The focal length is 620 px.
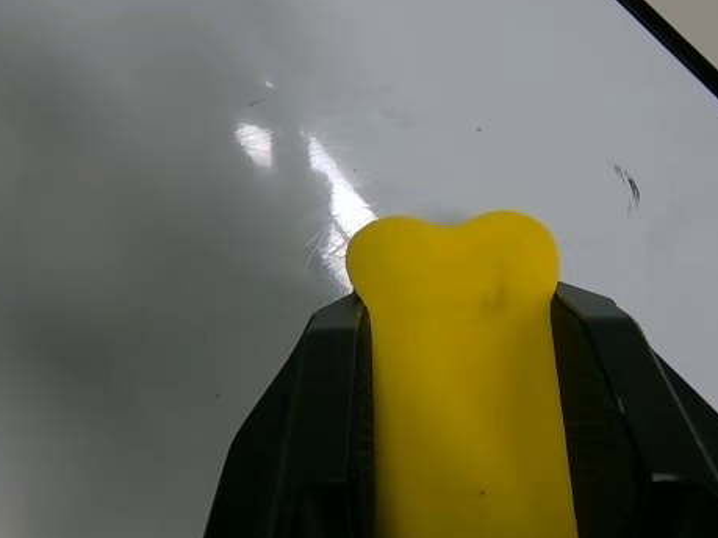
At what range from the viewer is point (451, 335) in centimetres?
9.0

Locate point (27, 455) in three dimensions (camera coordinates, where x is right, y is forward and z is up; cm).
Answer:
(-5.6, 10.8, -3.2)

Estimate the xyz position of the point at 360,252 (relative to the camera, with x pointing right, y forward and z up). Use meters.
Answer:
(0.000, 0.096, 0.003)

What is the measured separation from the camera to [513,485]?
0.263ft

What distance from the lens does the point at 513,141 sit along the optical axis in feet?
0.41

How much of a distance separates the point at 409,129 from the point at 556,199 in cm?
3.3

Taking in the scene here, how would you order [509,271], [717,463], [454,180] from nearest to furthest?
[717,463] < [509,271] < [454,180]

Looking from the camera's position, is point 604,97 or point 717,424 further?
point 604,97

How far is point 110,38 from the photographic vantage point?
0.13 m

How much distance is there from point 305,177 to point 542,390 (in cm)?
6.3

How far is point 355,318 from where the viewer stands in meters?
0.09

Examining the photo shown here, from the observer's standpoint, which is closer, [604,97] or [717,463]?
[717,463]

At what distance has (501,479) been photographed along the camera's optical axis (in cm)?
8.1

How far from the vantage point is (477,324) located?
0.297ft

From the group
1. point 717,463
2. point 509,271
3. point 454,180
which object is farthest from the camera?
point 454,180

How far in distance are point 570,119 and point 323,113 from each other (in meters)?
0.05

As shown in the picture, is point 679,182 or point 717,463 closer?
point 717,463

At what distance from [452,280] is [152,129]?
0.236 feet

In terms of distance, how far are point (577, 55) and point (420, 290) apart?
7.0 cm

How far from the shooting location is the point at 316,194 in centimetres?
12.3

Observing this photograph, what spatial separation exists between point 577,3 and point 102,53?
102mm

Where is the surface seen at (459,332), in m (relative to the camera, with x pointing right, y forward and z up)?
(0.015, 0.090, -0.009)

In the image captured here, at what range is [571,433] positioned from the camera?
0.08 metres
